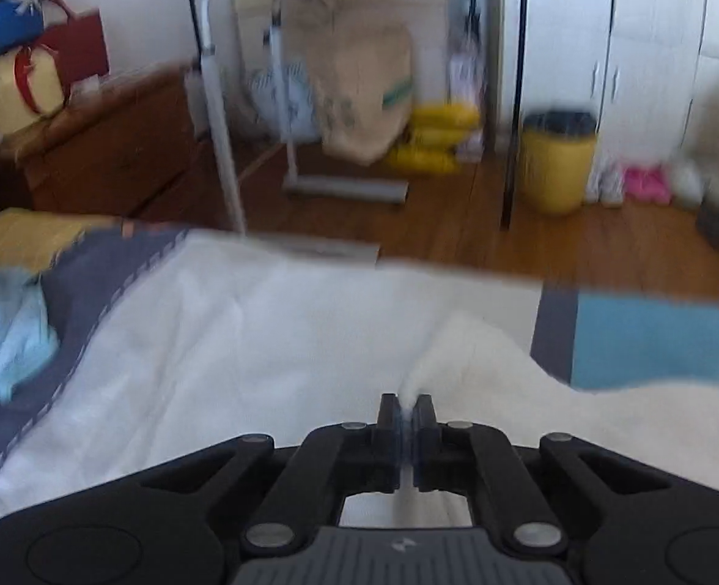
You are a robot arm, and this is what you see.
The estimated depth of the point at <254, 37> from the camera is 55 inches.
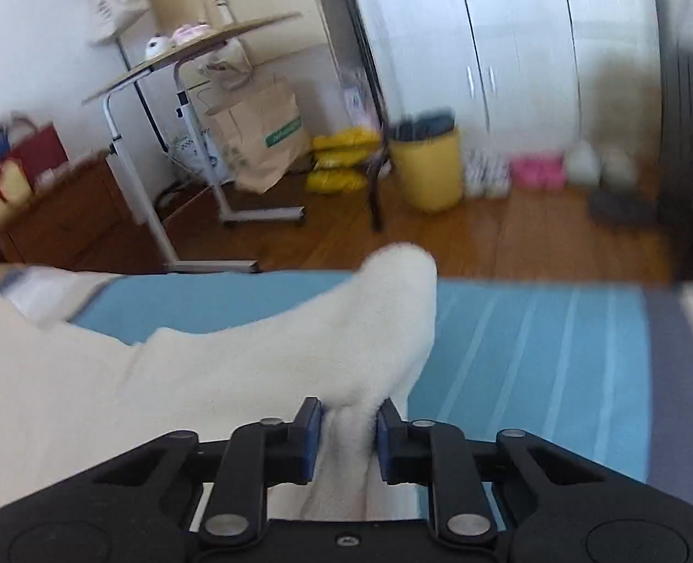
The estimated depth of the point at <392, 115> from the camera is 55 inches.
